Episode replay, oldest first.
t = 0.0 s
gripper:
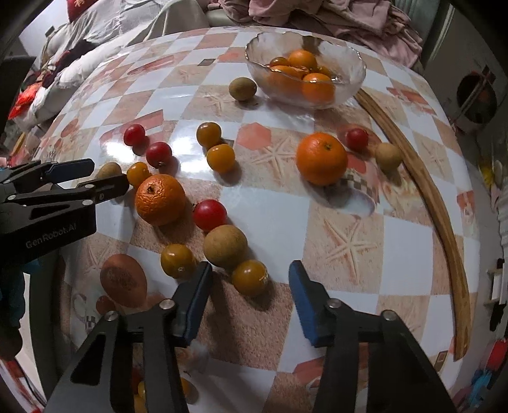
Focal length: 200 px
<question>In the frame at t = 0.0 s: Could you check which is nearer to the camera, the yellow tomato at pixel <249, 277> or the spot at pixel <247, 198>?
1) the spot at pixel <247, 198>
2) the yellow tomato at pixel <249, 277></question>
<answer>2)</answer>
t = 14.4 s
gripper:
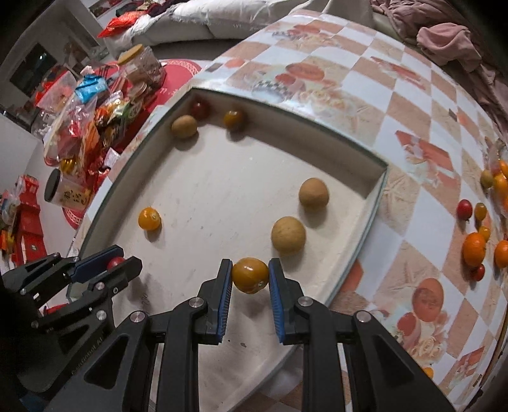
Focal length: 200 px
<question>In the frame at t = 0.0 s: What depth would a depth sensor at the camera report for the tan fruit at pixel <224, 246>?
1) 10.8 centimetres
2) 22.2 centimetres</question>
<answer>1)</answer>
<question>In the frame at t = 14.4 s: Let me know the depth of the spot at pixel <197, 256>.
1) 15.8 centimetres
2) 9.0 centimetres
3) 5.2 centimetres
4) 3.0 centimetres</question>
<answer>1)</answer>
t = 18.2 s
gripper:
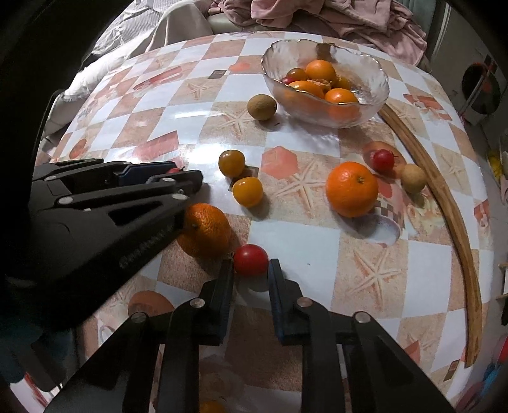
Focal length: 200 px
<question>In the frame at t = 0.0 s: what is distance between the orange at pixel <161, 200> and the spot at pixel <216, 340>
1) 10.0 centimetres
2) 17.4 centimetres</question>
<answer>1)</answer>
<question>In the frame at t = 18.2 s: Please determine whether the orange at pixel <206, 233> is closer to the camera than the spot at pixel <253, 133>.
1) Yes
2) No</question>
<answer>1)</answer>
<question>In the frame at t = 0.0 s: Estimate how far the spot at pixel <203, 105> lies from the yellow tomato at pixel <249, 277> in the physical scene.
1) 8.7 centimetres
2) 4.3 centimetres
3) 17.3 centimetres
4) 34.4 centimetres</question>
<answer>3)</answer>
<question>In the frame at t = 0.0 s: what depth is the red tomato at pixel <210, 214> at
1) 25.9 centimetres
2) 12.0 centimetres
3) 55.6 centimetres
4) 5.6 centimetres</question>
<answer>2)</answer>
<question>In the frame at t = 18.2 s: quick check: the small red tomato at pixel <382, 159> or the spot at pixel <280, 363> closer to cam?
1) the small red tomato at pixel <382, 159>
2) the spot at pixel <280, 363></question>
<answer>2)</answer>
